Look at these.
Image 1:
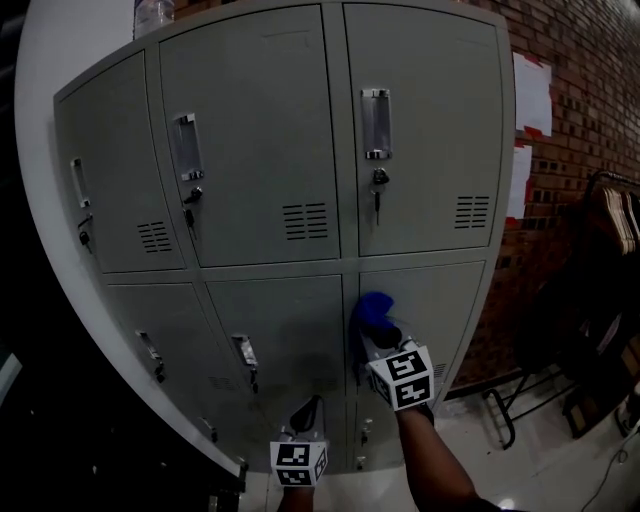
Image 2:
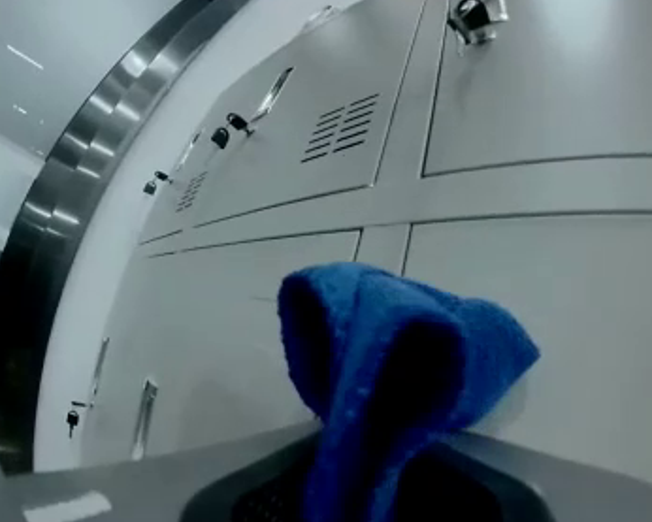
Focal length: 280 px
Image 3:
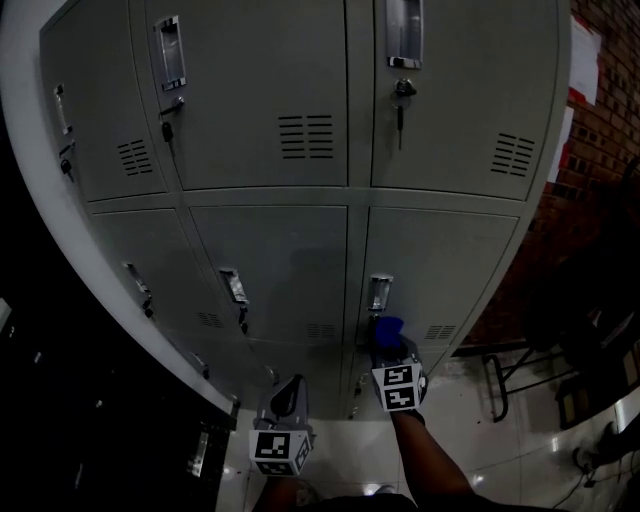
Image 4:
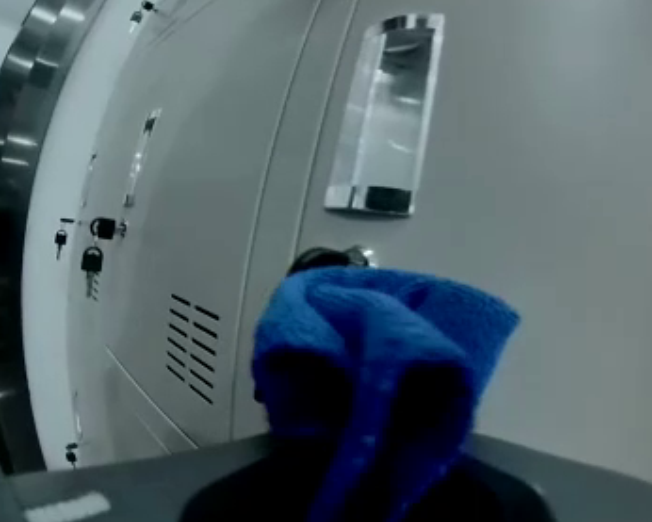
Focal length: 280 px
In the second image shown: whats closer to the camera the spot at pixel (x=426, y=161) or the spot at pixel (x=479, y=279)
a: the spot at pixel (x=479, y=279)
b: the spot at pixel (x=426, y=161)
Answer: a
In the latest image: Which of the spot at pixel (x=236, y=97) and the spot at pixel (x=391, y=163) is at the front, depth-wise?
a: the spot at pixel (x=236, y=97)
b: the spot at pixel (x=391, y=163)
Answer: b
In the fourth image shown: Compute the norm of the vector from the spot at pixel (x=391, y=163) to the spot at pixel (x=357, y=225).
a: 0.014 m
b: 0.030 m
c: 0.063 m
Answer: b
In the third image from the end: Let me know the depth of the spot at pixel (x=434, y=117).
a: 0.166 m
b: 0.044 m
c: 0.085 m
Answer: a
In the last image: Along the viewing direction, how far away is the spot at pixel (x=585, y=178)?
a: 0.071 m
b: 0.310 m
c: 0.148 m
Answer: a
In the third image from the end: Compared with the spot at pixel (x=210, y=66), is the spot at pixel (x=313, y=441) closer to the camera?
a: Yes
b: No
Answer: a
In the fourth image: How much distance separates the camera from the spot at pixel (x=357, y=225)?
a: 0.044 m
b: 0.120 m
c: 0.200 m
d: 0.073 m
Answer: b
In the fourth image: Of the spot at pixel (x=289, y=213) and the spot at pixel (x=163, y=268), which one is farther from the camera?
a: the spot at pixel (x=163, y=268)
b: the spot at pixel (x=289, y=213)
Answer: a
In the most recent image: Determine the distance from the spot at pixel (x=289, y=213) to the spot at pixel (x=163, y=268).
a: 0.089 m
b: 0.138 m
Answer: b
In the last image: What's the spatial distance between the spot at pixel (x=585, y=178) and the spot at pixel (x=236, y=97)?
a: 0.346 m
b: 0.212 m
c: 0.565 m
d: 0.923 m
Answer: b
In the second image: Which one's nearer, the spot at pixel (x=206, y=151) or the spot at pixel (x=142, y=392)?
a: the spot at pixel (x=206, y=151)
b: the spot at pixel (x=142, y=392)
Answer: b
